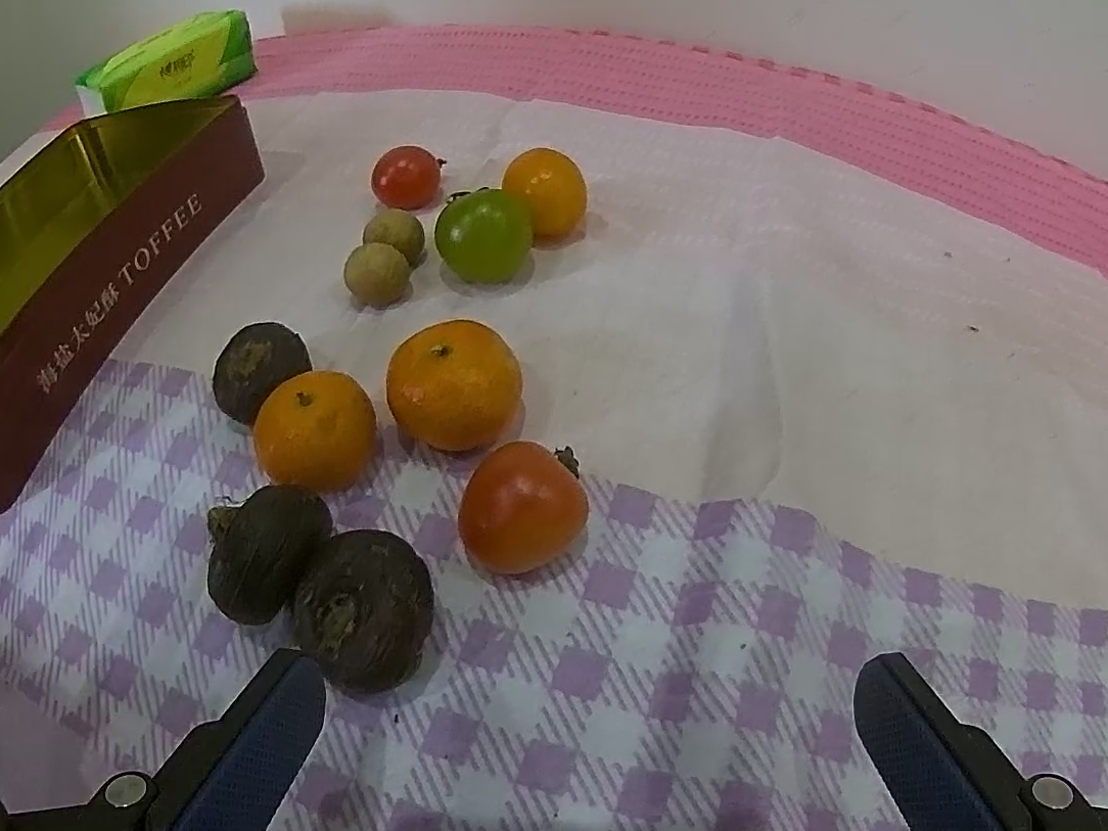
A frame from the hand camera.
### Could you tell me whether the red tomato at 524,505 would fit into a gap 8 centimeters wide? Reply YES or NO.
YES.

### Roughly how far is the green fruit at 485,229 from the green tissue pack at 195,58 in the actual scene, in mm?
364 millimeters.

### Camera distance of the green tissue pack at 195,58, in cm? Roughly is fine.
33 centimeters.

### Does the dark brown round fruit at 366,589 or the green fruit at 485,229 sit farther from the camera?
The green fruit.

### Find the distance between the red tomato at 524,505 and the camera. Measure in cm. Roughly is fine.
16 centimeters.

